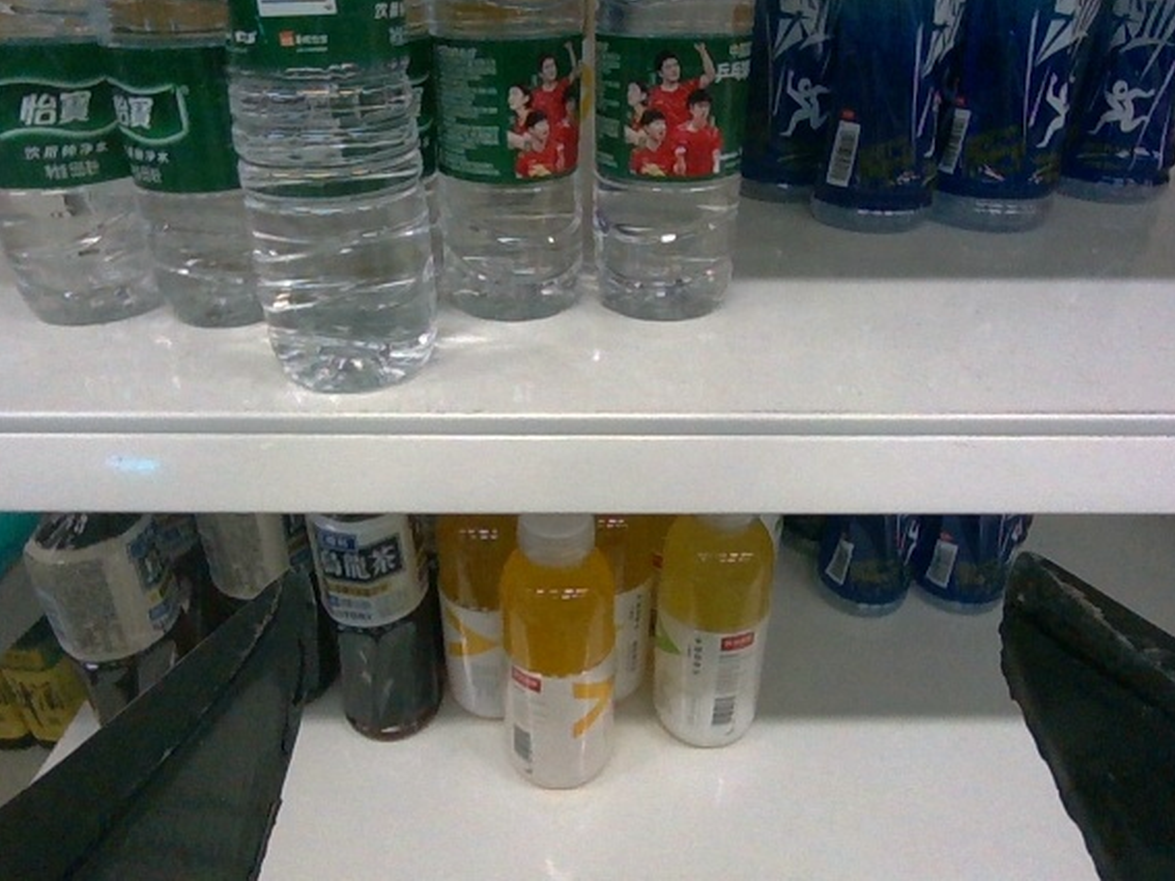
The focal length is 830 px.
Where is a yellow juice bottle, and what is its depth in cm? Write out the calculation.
Location: (558, 633)
Endpoints: (506, 650), (614, 650)
Apparent size = 614 − 506 = 108 px
True size ≈ 5.9 cm
Depth = focal length × true size ÷ apparent size = 830 × 5.9 ÷ 108 = 45.3 cm
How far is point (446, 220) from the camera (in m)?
0.35
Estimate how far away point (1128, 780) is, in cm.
8.0
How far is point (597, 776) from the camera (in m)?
0.50
